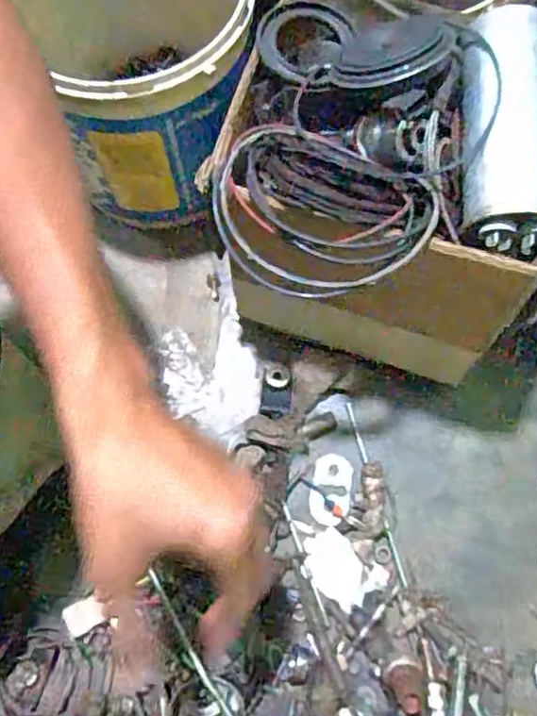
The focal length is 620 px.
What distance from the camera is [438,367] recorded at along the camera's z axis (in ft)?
1.665

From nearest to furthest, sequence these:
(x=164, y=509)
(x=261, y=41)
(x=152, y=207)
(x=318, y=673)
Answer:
(x=164, y=509) < (x=261, y=41) < (x=318, y=673) < (x=152, y=207)

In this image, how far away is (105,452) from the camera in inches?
11.61

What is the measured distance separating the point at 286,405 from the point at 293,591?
0.454ft

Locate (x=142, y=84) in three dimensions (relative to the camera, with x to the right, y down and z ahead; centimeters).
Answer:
(-8.2, -17.8, 38.2)

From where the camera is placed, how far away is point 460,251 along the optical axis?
0.333m

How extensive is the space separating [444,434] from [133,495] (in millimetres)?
297

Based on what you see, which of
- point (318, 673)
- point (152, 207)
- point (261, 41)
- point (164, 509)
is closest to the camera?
point (164, 509)

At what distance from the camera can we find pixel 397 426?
515mm

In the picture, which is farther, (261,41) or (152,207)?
(152,207)

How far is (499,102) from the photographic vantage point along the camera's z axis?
0.335 metres

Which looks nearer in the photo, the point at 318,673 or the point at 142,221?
the point at 318,673

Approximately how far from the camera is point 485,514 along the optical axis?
1.650 feet

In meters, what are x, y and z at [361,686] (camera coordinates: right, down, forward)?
(0.062, 0.223, 0.454)

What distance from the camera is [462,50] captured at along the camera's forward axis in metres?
0.341

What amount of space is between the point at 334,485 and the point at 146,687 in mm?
198

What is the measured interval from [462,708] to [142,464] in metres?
0.311

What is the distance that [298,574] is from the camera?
48.6 cm

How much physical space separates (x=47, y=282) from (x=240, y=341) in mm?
262

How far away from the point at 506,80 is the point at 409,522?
12.73 inches

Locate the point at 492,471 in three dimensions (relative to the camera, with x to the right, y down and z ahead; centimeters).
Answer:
(17.4, 8.5, 50.8)

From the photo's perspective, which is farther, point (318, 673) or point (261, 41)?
point (318, 673)

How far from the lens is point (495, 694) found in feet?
1.531
